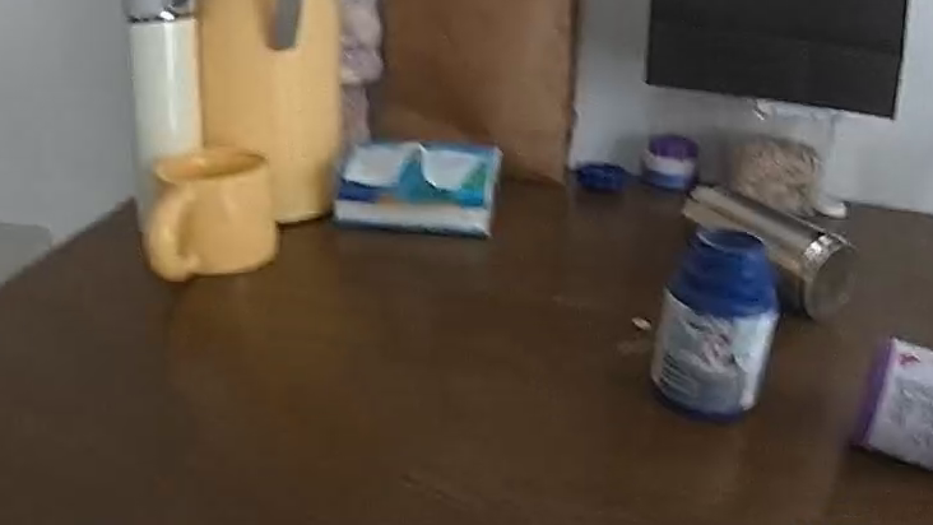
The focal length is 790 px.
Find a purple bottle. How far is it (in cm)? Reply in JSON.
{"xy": [931, 409], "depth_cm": 35.6}
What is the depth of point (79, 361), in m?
0.454
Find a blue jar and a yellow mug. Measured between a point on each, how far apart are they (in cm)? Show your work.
Blue jar: pixel (719, 317), depth ≈ 39.9 cm
Yellow mug: pixel (216, 213), depth ≈ 55.3 cm
Difference in the image plane ≈ 32.7 cm
Depth difference = 55.3 − 39.9 = 15.4 cm
Straight-line distance = √(difference in the image plane² + depth difference²) = √(32.7² + 15.4²) = 36.1 cm
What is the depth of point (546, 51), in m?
0.768
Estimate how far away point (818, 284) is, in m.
0.528
